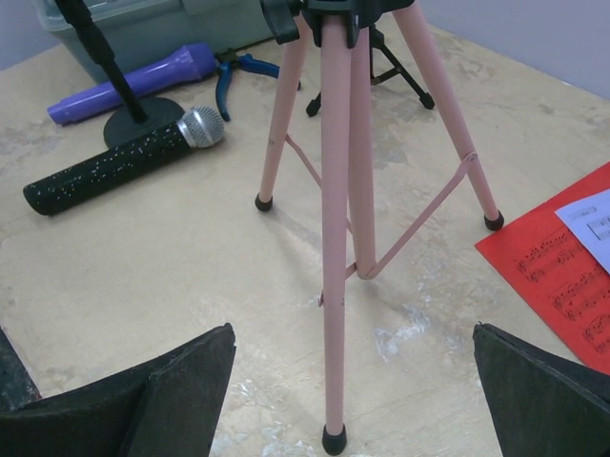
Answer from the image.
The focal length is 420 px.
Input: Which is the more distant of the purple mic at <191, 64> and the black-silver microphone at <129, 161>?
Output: the purple mic
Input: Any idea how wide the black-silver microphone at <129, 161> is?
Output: about 0.040m
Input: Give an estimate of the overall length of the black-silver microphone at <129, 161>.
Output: about 0.232m
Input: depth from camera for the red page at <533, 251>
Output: about 0.428m
